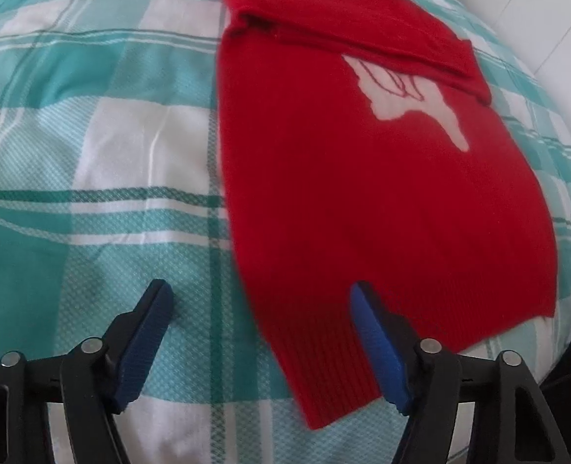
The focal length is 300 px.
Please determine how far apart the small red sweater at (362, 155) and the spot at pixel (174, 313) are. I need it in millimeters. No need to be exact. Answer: 144 mm
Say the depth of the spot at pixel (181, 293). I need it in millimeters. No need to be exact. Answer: 122 mm
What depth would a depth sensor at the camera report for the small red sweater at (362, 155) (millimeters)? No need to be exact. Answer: 186 mm
